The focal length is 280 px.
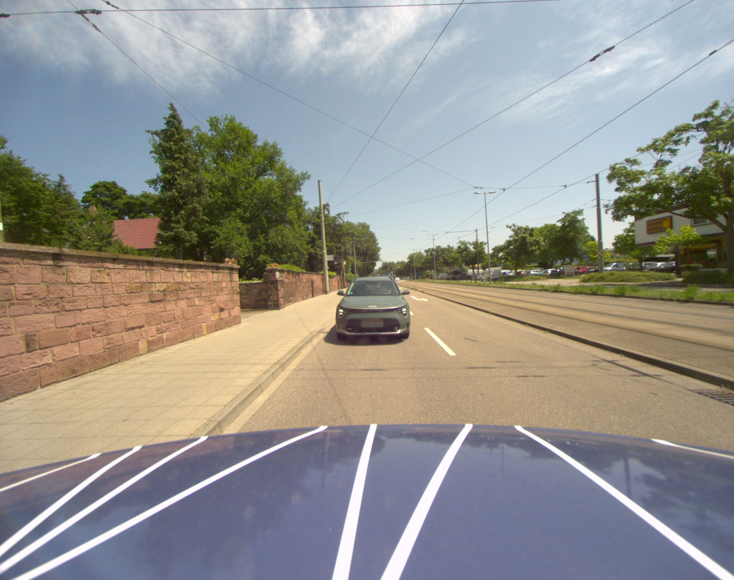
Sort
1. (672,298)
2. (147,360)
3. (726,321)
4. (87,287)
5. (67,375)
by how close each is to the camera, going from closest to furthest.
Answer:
1. (67,375)
2. (87,287)
3. (147,360)
4. (726,321)
5. (672,298)

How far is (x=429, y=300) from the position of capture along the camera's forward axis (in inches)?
742

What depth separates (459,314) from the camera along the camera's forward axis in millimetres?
12070

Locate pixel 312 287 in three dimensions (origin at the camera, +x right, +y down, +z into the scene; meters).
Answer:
(-4.13, -0.25, 21.88)

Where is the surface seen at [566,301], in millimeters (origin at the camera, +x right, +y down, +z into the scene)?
(9868, 566, 13655)

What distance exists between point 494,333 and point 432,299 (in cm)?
1208

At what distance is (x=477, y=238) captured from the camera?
60528 millimetres

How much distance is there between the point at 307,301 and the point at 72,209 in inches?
1076

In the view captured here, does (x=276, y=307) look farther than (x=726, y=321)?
Yes

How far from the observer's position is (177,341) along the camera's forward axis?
6659mm

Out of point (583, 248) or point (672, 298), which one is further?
point (583, 248)

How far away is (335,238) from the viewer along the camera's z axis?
39.6m

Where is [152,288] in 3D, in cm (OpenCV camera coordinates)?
(-444, -3, 598)

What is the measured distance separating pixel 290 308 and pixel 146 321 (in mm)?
9581

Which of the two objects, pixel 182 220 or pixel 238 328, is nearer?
pixel 238 328

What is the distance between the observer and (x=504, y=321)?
384 inches

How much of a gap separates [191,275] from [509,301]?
14.5 m

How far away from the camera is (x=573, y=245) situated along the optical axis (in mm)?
39854

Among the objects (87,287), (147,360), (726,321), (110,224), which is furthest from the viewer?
(110,224)

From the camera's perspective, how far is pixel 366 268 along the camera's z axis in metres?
78.8

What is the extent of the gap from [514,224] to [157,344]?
51.1m

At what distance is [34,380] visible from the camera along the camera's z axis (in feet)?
12.9

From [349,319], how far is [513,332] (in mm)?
5073
